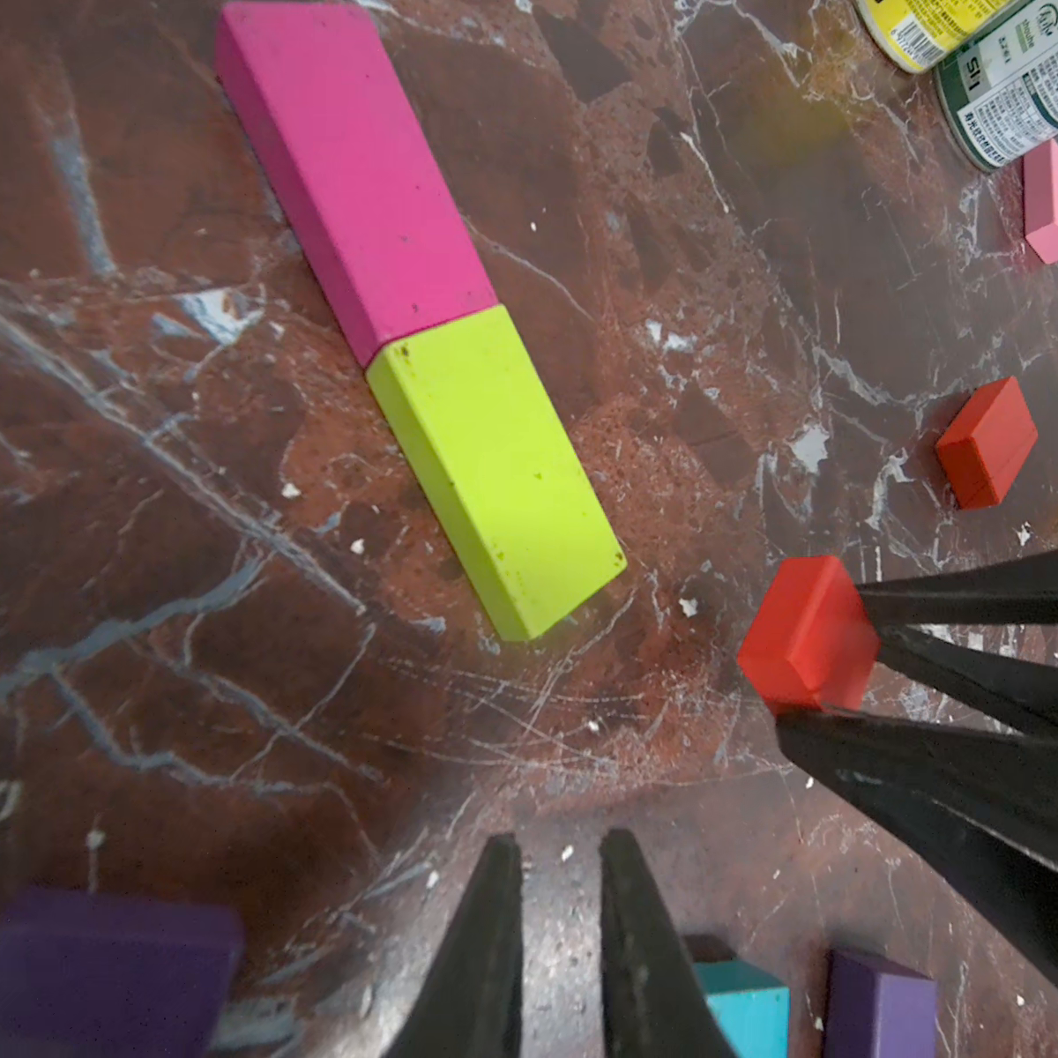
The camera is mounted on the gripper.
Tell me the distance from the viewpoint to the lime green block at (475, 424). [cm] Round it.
Estimated at 12 centimetres.
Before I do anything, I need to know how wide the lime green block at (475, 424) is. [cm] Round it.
roughly 3 centimetres
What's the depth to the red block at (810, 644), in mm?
The depth is 129 millimetres.
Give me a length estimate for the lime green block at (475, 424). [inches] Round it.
It measures roughly 2 inches.
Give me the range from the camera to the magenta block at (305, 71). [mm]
It's about 109 millimetres away.
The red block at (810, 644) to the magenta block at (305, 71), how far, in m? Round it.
Looks like 0.15 metres.
